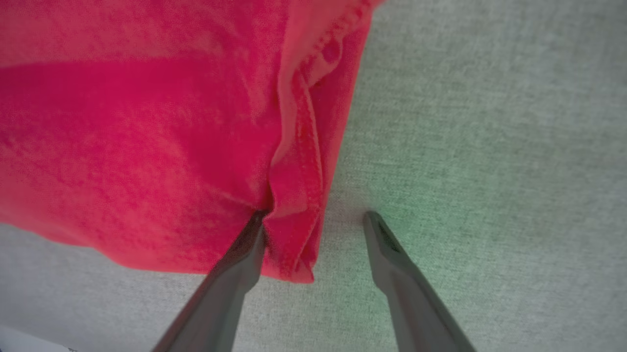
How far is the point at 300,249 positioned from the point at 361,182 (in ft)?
0.118

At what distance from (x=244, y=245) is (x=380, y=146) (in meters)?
0.060

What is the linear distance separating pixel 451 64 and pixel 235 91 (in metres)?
0.073

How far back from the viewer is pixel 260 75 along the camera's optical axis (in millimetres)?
80

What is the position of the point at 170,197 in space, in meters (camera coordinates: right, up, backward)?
(-0.059, -0.009, -0.099)

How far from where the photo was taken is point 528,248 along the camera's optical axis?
0.310 ft

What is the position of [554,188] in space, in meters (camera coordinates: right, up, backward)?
(0.089, -0.005, -0.086)

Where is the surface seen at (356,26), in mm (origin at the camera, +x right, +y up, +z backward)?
(14, 46, -74)

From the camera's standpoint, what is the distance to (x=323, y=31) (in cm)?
7.1

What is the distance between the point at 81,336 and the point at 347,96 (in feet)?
0.803

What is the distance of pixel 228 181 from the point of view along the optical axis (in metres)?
0.094

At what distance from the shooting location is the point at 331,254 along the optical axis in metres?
0.109

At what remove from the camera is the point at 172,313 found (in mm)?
136

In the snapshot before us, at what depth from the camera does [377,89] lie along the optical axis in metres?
0.083

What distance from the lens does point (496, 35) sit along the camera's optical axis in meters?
0.073

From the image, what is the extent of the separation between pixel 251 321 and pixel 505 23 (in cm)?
16.8

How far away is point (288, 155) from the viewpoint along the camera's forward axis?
0.086 meters

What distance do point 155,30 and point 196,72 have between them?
0.018 meters
